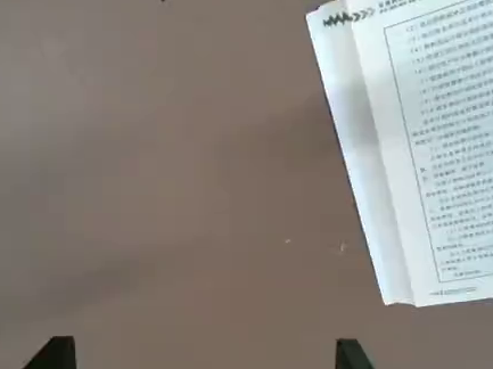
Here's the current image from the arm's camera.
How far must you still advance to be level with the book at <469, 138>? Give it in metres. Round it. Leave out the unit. 0.14
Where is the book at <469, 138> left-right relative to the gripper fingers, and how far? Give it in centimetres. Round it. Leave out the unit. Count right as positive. 16
